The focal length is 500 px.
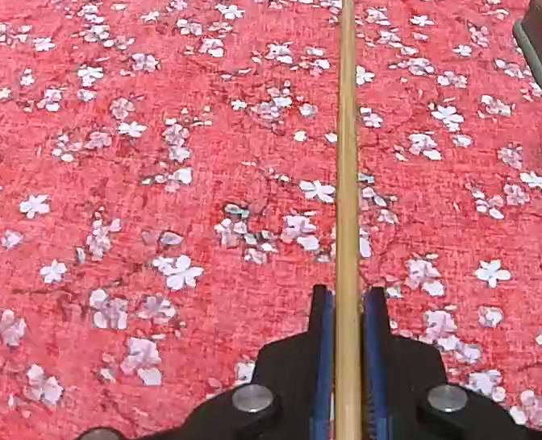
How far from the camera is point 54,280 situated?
0.135 m

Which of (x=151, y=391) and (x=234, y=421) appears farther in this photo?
(x=151, y=391)

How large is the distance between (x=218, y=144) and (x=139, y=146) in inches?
1.08

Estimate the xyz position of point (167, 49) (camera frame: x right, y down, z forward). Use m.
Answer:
(-0.045, -0.070, 0.195)

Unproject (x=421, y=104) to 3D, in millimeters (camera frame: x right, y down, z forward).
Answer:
(56, -44, 178)

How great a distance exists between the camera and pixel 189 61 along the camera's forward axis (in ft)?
0.625

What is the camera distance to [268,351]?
0.318 ft

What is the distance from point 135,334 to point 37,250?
0.043m

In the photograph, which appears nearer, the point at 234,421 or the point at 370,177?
the point at 234,421

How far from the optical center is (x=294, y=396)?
84 millimetres

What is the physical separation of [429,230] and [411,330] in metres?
0.034

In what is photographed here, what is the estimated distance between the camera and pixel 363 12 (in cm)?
21.3

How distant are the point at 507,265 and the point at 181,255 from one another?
9.7 centimetres

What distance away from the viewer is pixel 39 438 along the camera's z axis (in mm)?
109

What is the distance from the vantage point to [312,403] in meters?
0.082

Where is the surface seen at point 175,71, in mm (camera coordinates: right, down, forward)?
(-39, -57, 187)

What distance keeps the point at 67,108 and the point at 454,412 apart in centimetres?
16.6

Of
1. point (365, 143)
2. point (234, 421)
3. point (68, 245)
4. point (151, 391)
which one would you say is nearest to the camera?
point (234, 421)

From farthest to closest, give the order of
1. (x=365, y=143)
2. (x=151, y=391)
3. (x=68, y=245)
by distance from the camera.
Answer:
(x=365, y=143) → (x=68, y=245) → (x=151, y=391)

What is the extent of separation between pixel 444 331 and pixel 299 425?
2.55 inches

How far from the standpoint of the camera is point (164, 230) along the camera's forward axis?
0.145m

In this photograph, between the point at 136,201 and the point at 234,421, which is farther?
the point at 136,201

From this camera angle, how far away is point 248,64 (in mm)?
189
